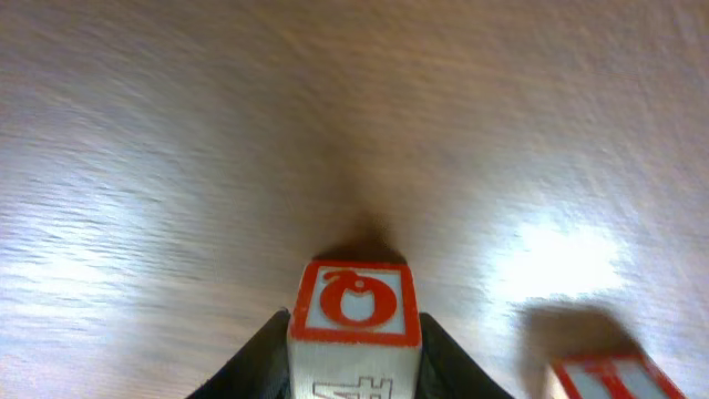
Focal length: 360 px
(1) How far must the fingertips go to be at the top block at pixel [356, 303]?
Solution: 1.4 centimetres
